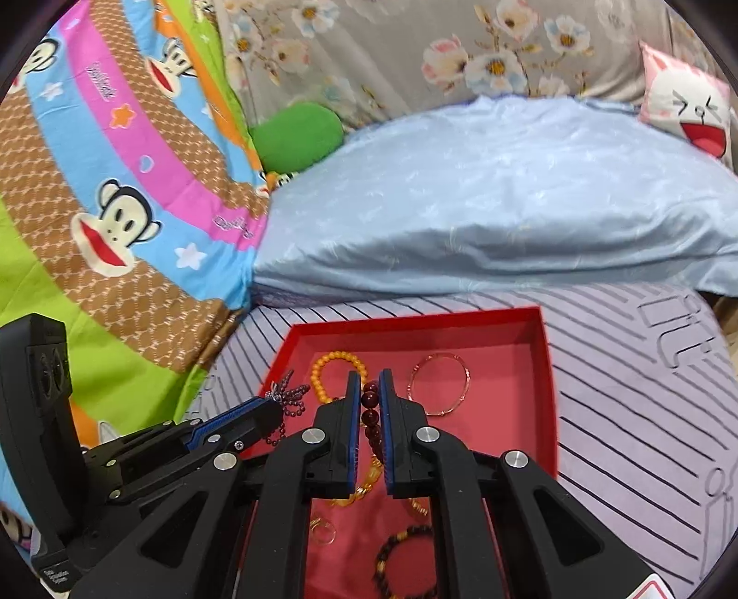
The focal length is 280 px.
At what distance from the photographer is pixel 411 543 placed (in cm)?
15.0

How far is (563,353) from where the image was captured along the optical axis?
204 millimetres

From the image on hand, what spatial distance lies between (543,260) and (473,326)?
18.0 centimetres

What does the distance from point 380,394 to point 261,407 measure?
81mm

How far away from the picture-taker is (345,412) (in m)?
0.09

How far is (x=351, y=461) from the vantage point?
6.8cm

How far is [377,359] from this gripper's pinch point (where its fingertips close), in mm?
151

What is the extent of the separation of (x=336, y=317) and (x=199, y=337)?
0.23 meters

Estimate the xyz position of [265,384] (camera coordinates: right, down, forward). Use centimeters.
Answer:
(-9.8, 6.9, 24.8)

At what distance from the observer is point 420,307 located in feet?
1.01

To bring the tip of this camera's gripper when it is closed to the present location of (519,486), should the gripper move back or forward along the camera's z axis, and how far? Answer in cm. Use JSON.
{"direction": "back", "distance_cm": 7.7}

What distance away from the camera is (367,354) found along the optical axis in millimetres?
287

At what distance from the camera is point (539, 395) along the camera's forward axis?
182mm

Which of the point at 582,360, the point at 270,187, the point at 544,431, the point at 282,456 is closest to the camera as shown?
the point at 282,456

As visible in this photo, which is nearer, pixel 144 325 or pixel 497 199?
pixel 497 199

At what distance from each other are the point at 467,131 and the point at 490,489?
31.35 inches

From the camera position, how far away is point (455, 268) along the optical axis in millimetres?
370

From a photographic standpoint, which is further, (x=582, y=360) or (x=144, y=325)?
(x=144, y=325)

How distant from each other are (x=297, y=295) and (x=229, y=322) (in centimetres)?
12.9

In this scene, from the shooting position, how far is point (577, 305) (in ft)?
0.75

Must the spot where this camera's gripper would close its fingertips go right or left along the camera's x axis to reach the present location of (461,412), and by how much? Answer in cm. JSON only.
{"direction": "right", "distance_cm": 7.1}

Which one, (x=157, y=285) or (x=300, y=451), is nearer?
(x=300, y=451)

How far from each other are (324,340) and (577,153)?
0.55 metres

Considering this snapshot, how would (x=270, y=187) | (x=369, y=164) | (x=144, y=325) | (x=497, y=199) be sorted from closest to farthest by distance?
1. (x=497, y=199)
2. (x=144, y=325)
3. (x=369, y=164)
4. (x=270, y=187)

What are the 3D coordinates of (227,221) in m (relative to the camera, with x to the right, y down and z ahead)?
(-0.317, -0.197, 0.553)

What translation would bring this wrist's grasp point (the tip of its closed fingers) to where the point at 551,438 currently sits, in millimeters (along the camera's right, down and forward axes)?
(107, 40, 4)

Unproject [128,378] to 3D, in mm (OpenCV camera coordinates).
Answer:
(-387, 110, 325)
